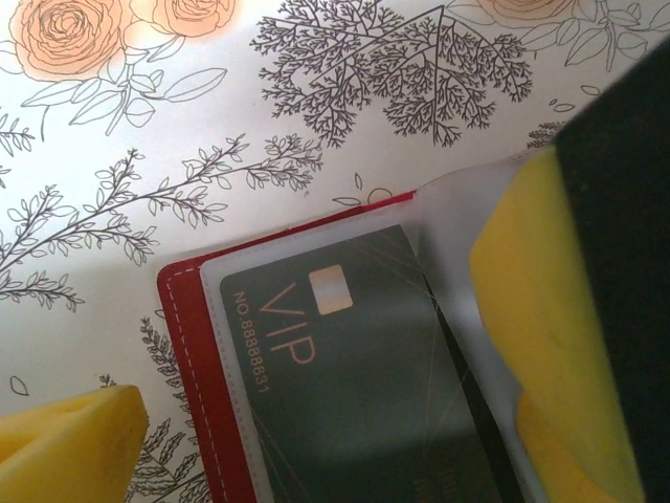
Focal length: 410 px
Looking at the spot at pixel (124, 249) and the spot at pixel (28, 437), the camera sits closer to the spot at pixel (28, 437).
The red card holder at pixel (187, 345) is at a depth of 10 cm.
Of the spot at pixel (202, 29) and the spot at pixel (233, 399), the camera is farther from the spot at pixel (202, 29).
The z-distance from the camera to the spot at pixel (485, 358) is 10 cm.
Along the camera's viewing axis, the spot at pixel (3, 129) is 12 cm out.
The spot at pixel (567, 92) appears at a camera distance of 12 cm.
